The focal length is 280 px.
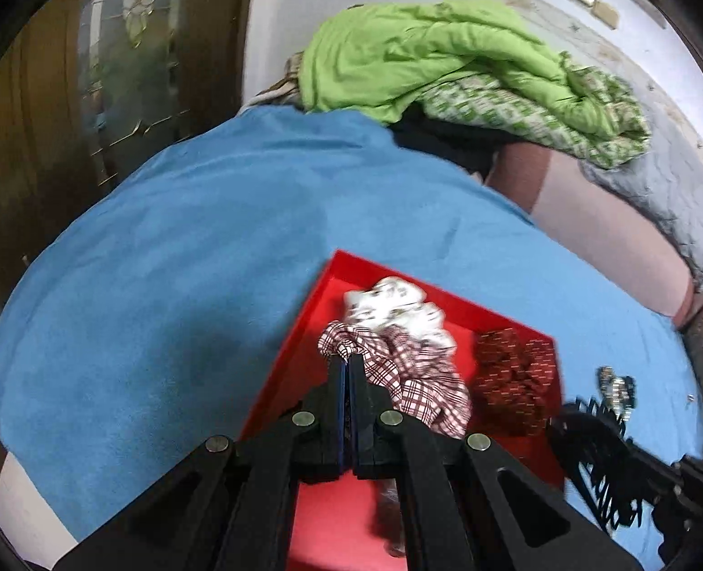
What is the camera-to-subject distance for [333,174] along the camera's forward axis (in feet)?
1.269

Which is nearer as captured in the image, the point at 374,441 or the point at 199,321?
the point at 374,441

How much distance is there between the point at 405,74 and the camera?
43.4 centimetres

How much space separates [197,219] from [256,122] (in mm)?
310

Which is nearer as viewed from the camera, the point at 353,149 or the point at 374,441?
the point at 374,441

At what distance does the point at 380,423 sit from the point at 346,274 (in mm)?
176

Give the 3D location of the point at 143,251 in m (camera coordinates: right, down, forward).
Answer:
(-0.212, -0.035, 0.226)

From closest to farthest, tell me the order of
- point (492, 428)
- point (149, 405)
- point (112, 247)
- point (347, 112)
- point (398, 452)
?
point (398, 452)
point (149, 405)
point (492, 428)
point (112, 247)
point (347, 112)

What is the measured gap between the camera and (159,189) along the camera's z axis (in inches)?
11.14

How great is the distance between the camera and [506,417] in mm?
176

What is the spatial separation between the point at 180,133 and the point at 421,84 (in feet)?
2.359

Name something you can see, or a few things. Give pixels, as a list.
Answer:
- black hair tie [614,389]
- red tray [304,332]
- red-and-white checked scrunchie [404,373]

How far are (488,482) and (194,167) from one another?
1.379 feet

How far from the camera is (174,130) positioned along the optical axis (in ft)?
2.087

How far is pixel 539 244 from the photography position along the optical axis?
1.386ft

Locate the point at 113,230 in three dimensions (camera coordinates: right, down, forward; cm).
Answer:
(-27.5, -6.5, 23.0)

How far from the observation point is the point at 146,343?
171 mm

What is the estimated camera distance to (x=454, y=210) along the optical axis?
401mm
